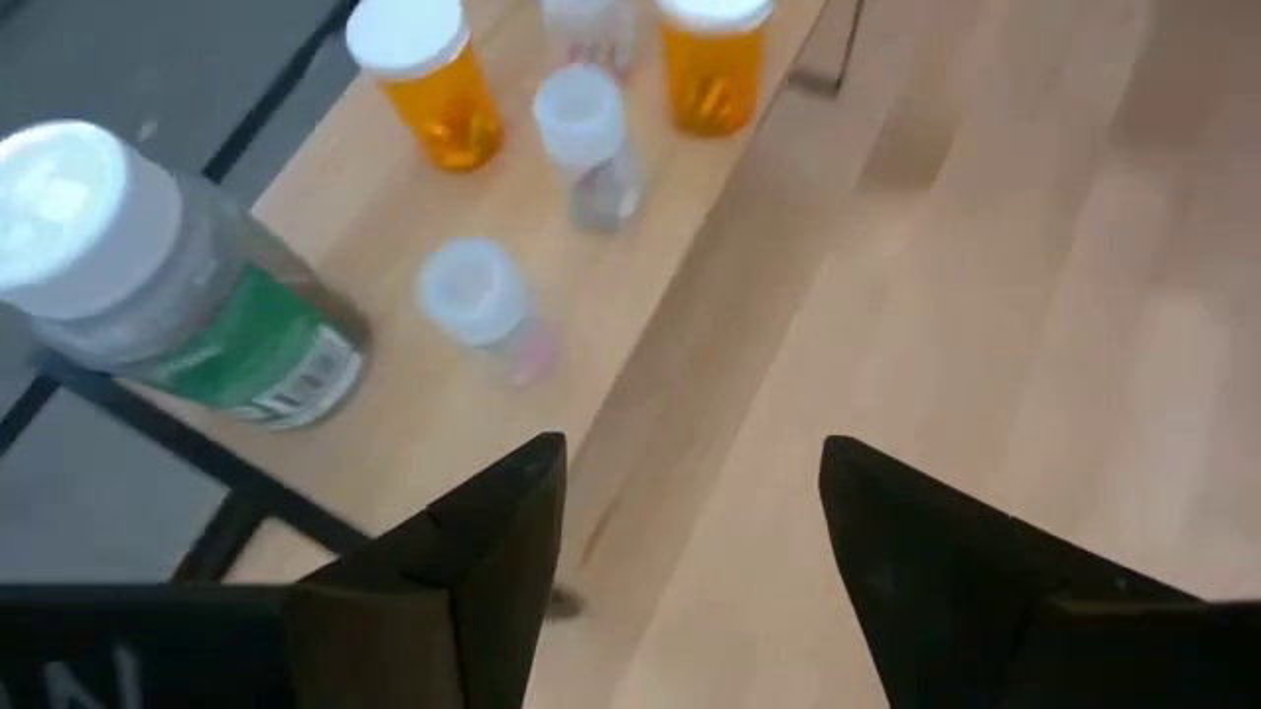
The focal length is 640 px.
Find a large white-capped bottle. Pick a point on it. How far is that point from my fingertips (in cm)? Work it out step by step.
Where the fingertips would meet: at (694, 472), depth ≈ 11.0 cm
Large white-capped bottle: at (166, 296), depth ≈ 17.0 cm
Ahead = object depth - fingertip depth = 17.0 - 11.0 = 6.0 cm
Right of the fingertips ≈ -13.6 cm
Down from the fingertips ≈ -3.6 cm
Straight-line distance = sqrt(ahead^2 + right^2 + down^2) = sqrt(6.0^2 + (-13.6)^2 + (-3.6)^2) = 15.3 cm
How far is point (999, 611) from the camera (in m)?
0.059
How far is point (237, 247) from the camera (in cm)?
18.6
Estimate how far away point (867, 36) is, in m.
0.474
